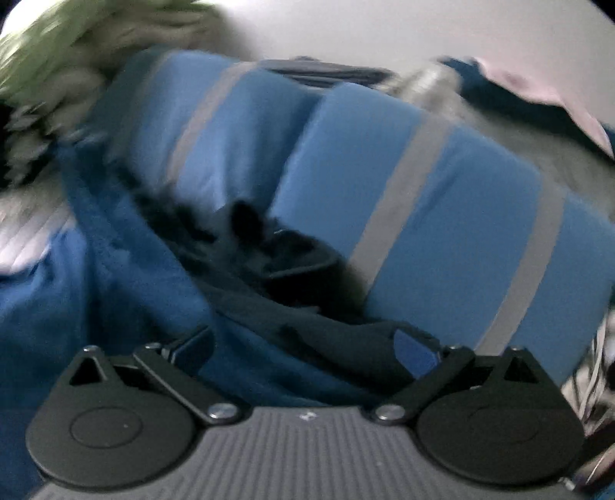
The spot at column 478, row 156 is how far from the camera?
I'd say 33.1 centimeters.
What distance is the spot at column 430, row 55 from the camera at?
Depth: 51.9 centimeters.
Let me know the depth of the spot at column 344, row 137.
About 39.4 centimeters from the camera.
Checking: how far is the spot at column 322, row 235 from my camera right now?
The spot at column 322, row 235 sits about 41.1 centimeters away.
How far apart, point to point, are the spot at column 430, row 55 and the spot at column 269, row 100?
roughly 44.1 centimeters
depth from camera for the spot at column 341, row 256
About 40.0 centimeters.
Tell me the distance between the camera and the spot at column 453, row 378.
Estimated at 7.0 centimeters.
Estimate the camera's range to the spot at column 269, row 100.
About 43.6 centimeters from the camera.
